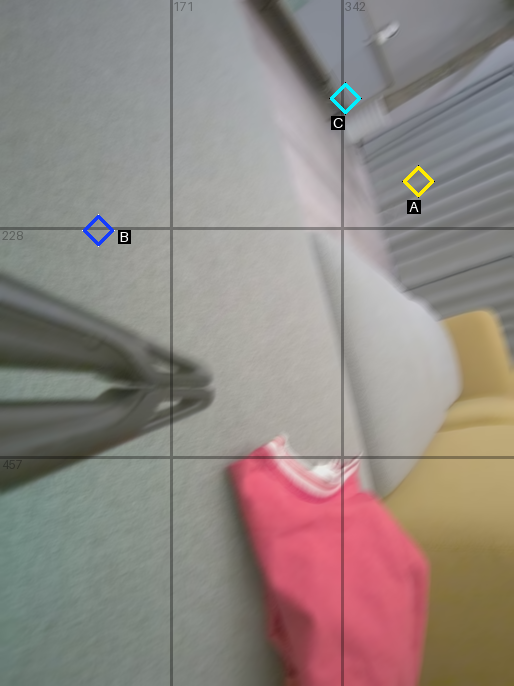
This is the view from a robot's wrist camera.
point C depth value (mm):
2943
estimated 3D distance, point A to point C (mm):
1278
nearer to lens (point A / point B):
point B
